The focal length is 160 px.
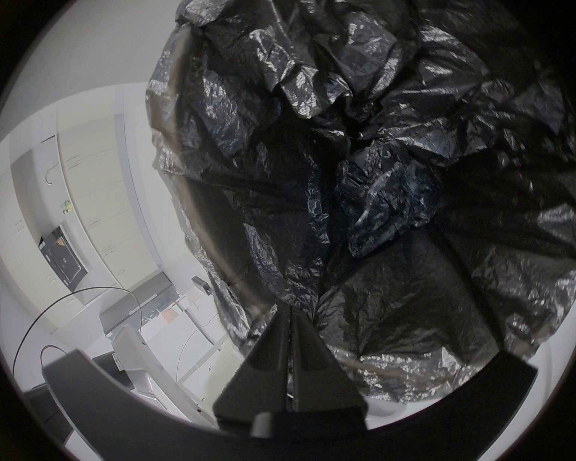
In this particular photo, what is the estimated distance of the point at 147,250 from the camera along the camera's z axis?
68.33 inches

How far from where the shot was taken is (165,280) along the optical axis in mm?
2285

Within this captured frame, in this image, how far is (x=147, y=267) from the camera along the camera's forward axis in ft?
6.095
